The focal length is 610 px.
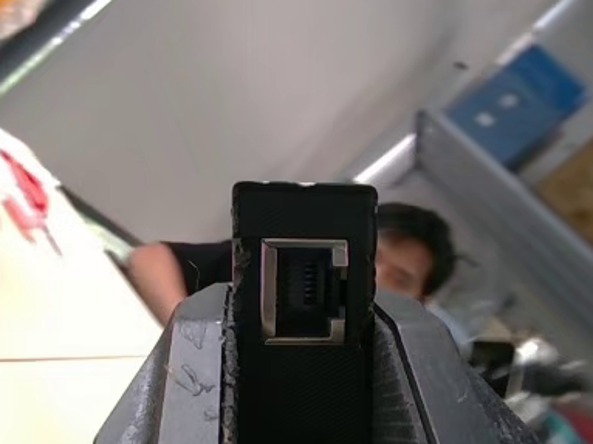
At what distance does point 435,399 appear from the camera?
6.9cm

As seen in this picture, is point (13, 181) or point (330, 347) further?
point (13, 181)

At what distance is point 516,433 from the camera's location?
0.066m

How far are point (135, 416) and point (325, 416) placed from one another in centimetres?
3.0

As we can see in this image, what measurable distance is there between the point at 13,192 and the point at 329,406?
0.574 m

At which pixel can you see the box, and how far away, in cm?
(305, 410), 8.5 cm

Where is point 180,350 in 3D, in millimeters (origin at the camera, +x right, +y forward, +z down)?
(-14, 74, 16)

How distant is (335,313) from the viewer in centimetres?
8.8

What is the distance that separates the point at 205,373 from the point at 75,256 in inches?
25.78

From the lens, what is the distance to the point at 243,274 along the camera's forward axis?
0.286 ft

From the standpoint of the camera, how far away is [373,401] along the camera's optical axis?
8.5 cm

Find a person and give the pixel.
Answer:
(412, 248)

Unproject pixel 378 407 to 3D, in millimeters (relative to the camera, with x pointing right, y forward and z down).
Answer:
(11, 83, 25)

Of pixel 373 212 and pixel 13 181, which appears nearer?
pixel 373 212

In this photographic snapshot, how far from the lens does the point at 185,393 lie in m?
0.066

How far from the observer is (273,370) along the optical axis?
86 mm

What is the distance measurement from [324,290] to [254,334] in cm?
1.2

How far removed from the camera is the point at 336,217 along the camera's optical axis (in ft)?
0.301
